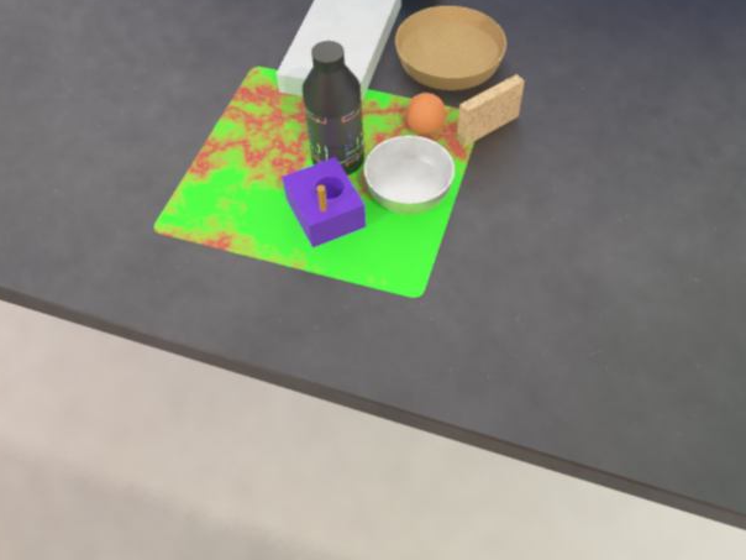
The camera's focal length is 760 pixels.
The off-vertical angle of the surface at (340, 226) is 0°.
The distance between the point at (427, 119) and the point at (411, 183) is 7.2 cm.
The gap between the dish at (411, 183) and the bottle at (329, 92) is 1.4 cm.
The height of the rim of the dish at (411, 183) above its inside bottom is 2.5 cm.
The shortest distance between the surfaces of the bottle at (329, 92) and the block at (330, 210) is 0.4 cm.
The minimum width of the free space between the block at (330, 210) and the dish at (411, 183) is 1.6 cm.
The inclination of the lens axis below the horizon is 56°.
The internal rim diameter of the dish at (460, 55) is 12.4 cm.
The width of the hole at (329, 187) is 2.8 cm.
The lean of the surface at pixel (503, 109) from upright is 0°.
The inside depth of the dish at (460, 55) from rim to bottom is 1.8 cm.
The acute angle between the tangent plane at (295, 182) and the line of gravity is 89°.
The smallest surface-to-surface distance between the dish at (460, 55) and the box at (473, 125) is 4.8 cm.
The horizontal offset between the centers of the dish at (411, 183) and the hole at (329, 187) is 8.2 cm.
